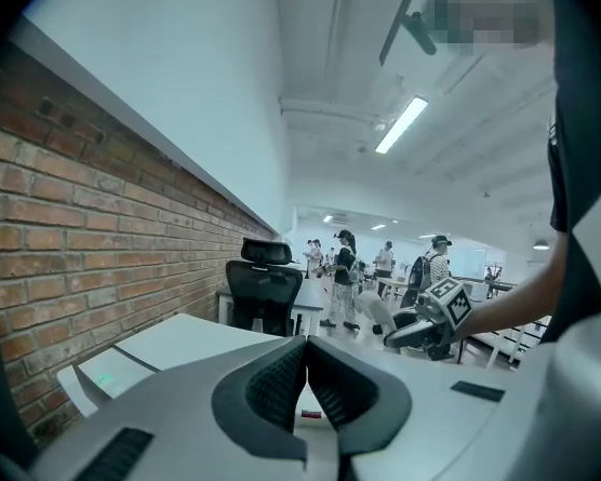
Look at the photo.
Prompt: In this picture, how far from the camera is pixel (444, 299) (metres)? Return JSON.
Response: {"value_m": 0.226}

Prompt: Can you tell how far pixel (278, 132) is from the camera (metres)? Return JSON.
Response: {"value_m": 1.872}

Prompt: Checking: how far is pixel (444, 299) from pixel (365, 183) (metres)? Return JSON.
Response: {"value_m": 3.502}

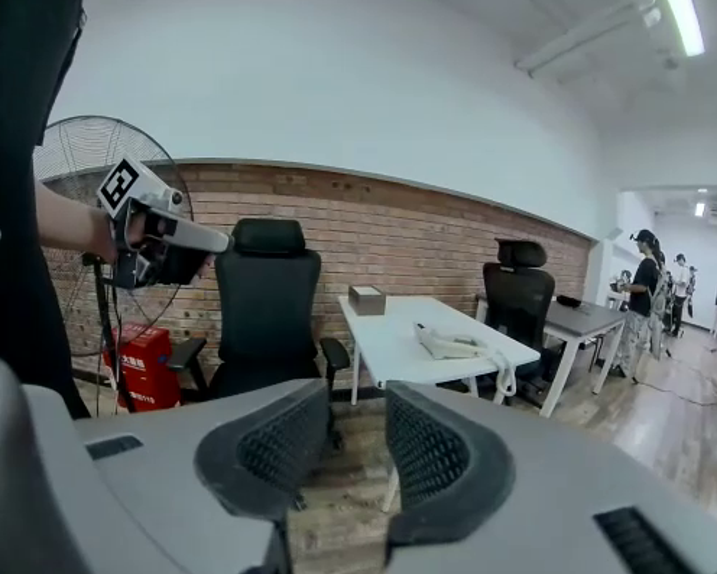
Prompt: In this picture, how far from the camera is pixel (525, 120) (metres)? Return JSON.
Response: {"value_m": 1.247}

Prompt: Can you tell how far pixel (276, 87) is from the camera (metres)? Return JSON.
Response: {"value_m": 0.834}

Prompt: Checking: how far is pixel (276, 87) from pixel (525, 120) (metres)? Return JSON.
Response: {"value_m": 1.863}

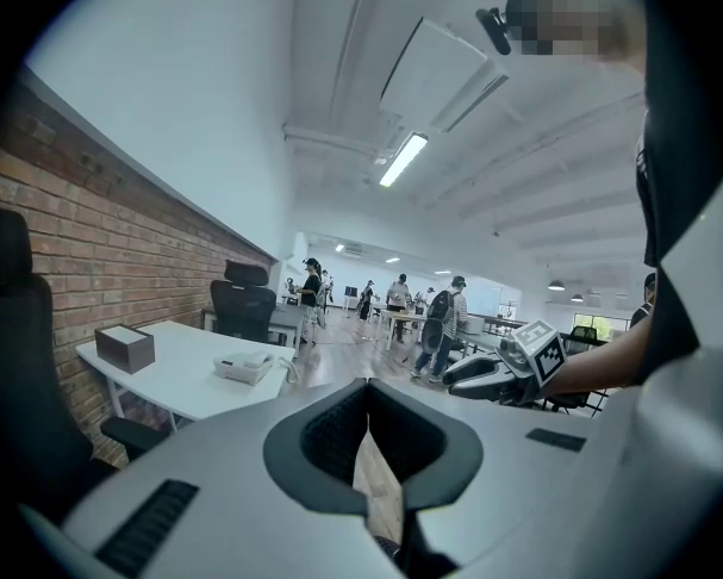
Prompt: In this picture, how far from the camera is pixel (265, 287) (metres)? Return JSON.
Response: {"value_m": 1.224}

Prompt: Can you tell how far pixel (344, 363) is from the camera (metres)? Return JSON.
Response: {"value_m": 2.647}

Prompt: Checking: how far is pixel (366, 187) from pixel (461, 190) (metres)? Return JSON.
Response: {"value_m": 1.914}

